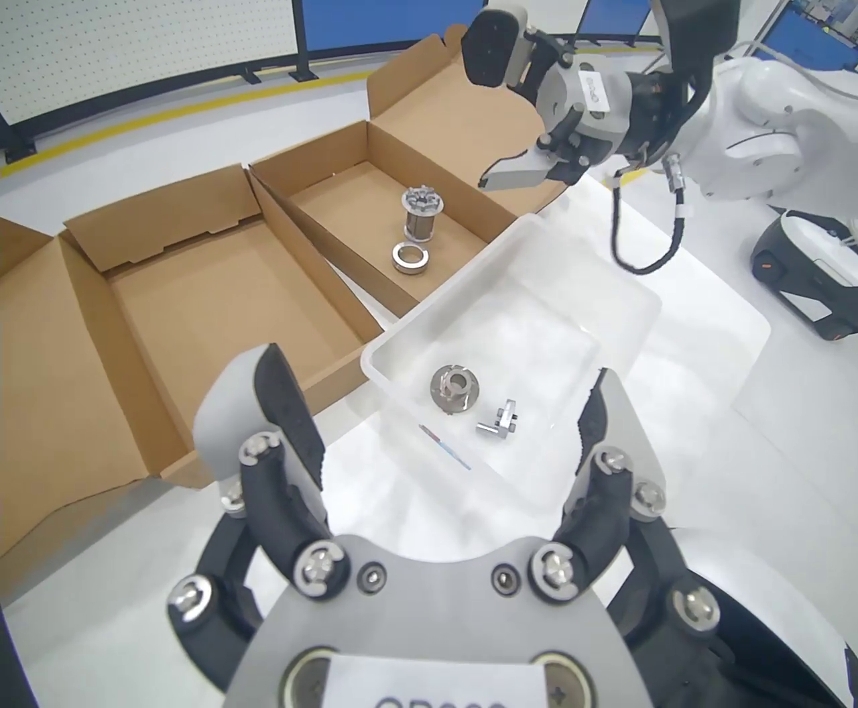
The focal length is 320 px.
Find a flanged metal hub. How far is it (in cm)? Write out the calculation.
Pixel: (456, 390)
Opposite edges: (433, 399), (475, 378)
Size in the image = sqrt((475 - 433)**2 + (399 - 378)**2) = 47 px
Actual size ~ 5.2 cm
Depth = focal length * actual size / size in the image = 320 * 5.2 / 47 = 35.4 cm
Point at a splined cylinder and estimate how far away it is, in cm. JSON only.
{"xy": [420, 214], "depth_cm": 42.8}
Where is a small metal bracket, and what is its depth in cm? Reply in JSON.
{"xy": [499, 424], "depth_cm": 35.1}
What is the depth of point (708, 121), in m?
0.22
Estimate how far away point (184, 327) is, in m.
0.35
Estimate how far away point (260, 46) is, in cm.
133.6
